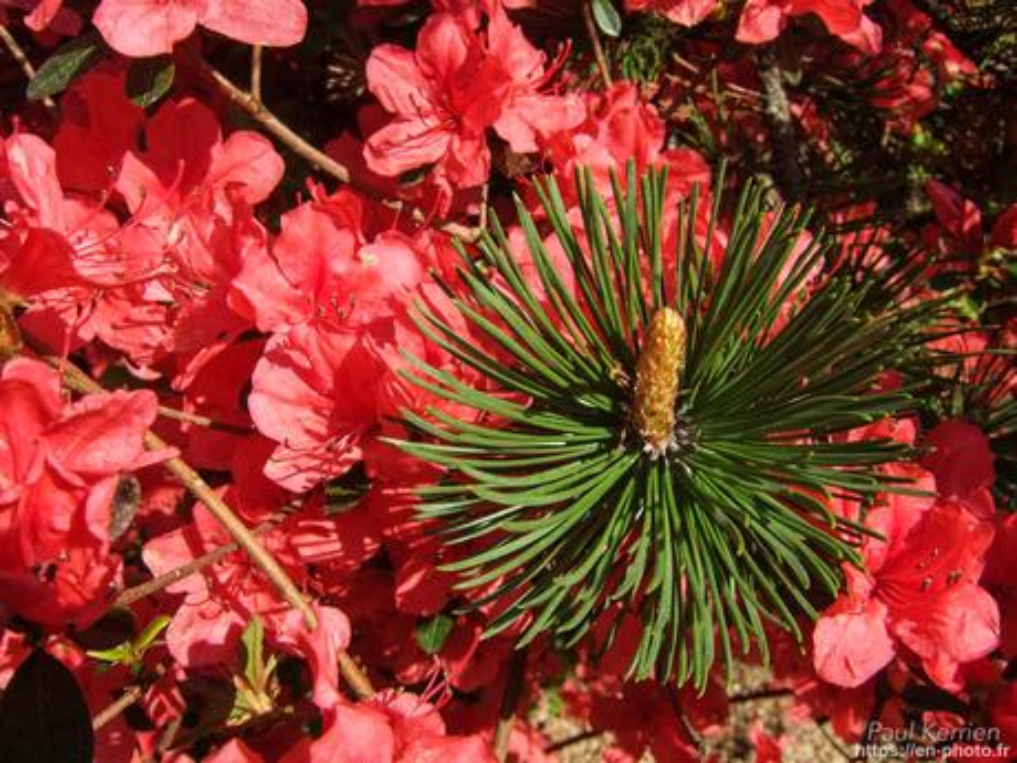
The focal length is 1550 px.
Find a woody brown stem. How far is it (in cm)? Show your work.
Location: (204, 498)
Edges: (54, 357), (317, 624)
Span in pixels = √((317 - 54)² + (624 - 357)²) = 375 px
True span ≈ 7.8 cm
Depth = focal length × true span / span in pixels = 1550 × 7.8 / 375 = 32.2 cm
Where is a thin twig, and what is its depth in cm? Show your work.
Location: (312, 151)
Edges: (195, 65), (472, 242)
Span in pixels = √((472 - 195)² + (242 - 65)²) = 329 px
True span ≈ 8.1 cm
Depth = focal length × true span / span in pixels = 1550 × 8.1 / 329 = 38.2 cm
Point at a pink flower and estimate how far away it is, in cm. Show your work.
Location: (460, 98)
Edges: (368, 140), (547, 78)
Span in pixels = √((547 - 368)² + (140 - 78)²) = 189 px
True span ≈ 4.8 cm
Depth = focal length × true span / span in pixels = 1550 × 4.8 / 189 = 39.4 cm
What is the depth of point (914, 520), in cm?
36.7
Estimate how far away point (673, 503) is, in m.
0.33
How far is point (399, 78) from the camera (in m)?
0.40
